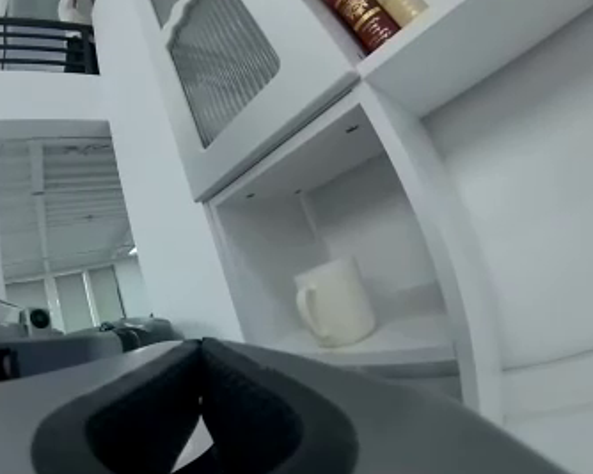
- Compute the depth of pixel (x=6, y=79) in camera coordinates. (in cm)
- approximately 84.3 cm
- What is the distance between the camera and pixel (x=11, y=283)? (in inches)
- approximately 134.6 in
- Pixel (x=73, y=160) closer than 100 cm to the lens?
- no
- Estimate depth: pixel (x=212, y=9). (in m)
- approximately 0.305 m
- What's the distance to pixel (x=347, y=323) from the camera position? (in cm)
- approximately 31.5 cm
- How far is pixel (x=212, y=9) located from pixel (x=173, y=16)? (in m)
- approximately 0.113 m
